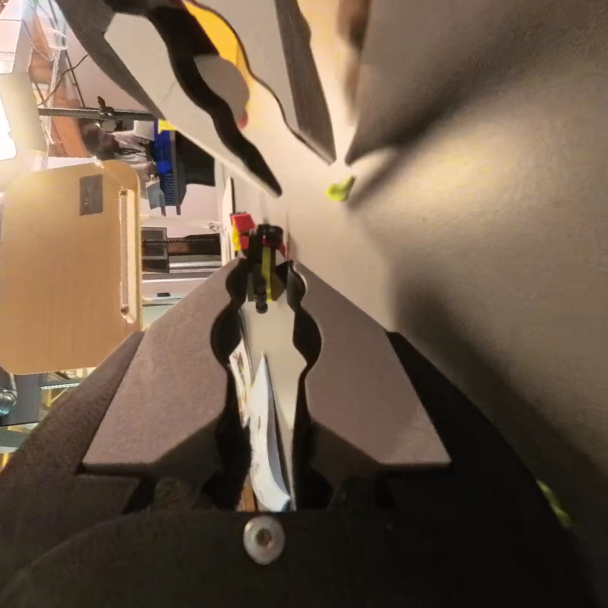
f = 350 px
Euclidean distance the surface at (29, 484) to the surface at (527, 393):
100 millimeters
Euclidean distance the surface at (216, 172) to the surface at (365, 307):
741 millimeters
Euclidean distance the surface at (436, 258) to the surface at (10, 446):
4018 millimeters
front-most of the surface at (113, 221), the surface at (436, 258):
the surface at (436, 258)
